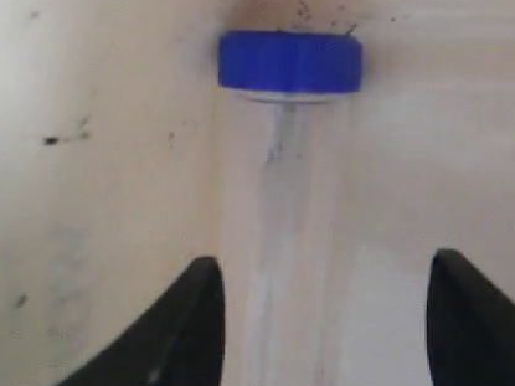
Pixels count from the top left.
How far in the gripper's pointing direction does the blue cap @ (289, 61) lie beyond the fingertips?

2.6 centimetres.

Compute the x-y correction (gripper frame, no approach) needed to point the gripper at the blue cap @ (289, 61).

Left 0.7 centimetres, up 4.1 centimetres.

